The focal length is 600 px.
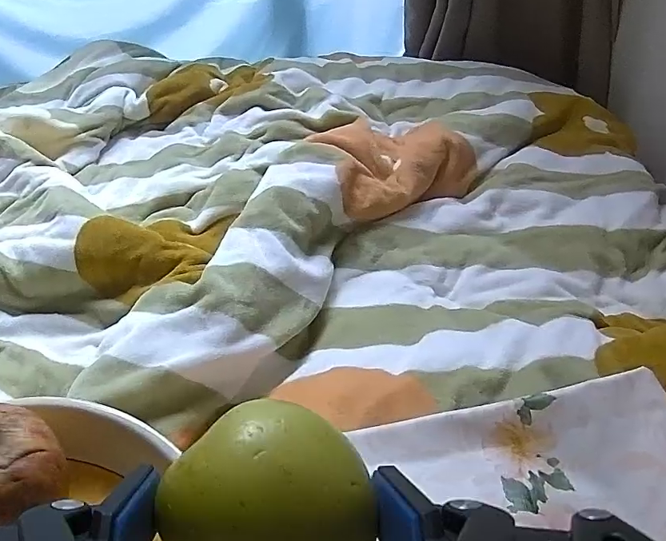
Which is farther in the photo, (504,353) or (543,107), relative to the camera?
(543,107)

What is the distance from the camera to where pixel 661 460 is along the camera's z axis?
255 mm

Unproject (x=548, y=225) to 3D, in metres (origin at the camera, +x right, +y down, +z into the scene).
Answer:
(0.266, -0.059, 0.703)

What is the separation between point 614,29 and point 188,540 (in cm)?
126.5

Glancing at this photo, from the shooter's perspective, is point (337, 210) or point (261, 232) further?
point (337, 210)

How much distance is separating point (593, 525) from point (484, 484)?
0.19 meters

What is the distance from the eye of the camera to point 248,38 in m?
1.32

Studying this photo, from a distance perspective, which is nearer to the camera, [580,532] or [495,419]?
[580,532]

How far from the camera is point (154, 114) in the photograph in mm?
950

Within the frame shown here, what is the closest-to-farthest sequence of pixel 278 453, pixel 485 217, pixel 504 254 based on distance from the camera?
pixel 278 453 → pixel 504 254 → pixel 485 217

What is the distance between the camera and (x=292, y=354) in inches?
21.90

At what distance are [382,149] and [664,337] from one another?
45.1 cm

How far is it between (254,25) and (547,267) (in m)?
0.95

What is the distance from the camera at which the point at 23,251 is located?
2.055 ft

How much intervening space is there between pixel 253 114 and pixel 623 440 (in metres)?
0.76

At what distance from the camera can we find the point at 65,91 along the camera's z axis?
99.3 cm

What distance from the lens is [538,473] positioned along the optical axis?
0.27m

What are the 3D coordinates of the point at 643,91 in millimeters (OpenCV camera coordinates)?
(602, -355, 1002)

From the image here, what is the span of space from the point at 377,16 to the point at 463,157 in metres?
0.71

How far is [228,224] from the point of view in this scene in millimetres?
715

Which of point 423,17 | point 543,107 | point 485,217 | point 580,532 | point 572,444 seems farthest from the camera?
point 423,17

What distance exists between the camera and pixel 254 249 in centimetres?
59.0

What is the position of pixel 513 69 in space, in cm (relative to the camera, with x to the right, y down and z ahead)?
(37.2, -41.2, 112.7)
